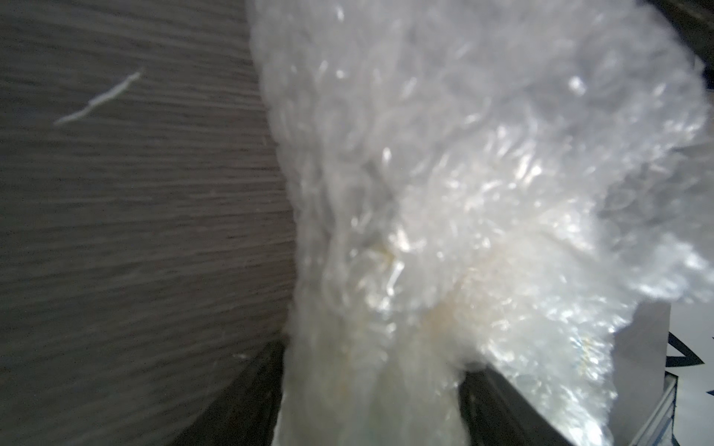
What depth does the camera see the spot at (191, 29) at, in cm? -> 7.4cm
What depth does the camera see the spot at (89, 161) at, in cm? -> 6.5cm
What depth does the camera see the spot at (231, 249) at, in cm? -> 8.4cm
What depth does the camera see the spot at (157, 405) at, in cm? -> 7.8cm
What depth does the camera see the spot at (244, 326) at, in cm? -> 8.8cm
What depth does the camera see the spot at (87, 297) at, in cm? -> 6.8cm
